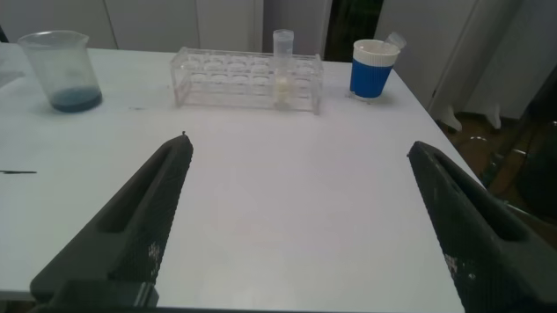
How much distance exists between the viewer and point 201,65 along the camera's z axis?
0.476m

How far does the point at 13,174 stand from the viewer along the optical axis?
33.9 cm

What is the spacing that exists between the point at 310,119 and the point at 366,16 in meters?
2.282

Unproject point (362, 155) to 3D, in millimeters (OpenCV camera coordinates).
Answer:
(119, -2, 402)

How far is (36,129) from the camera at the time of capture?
408 mm

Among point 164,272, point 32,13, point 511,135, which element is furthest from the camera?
point 32,13

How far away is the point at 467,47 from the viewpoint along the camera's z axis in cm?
145.4

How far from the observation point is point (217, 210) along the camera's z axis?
12.33 inches

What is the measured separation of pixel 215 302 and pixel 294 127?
276mm

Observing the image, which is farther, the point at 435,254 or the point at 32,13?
the point at 32,13

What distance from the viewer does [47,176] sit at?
0.339 m

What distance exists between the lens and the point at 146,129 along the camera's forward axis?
42.2cm

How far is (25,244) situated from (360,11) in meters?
2.650

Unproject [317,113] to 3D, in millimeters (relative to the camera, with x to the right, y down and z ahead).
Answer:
(64, -71, 477)

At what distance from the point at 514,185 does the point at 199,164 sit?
162.0cm

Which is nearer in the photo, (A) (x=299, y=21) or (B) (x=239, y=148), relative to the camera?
(B) (x=239, y=148)

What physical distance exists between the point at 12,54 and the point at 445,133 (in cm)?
192.0

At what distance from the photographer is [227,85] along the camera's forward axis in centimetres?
47.3

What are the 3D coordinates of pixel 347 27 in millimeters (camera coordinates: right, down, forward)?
(631, -1184, 2632)

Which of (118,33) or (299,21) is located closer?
(299,21)

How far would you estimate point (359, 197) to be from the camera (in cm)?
33.9

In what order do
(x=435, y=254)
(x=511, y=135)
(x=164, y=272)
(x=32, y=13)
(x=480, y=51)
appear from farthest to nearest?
(x=480, y=51)
(x=32, y=13)
(x=511, y=135)
(x=435, y=254)
(x=164, y=272)

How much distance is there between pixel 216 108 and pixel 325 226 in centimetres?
27.6
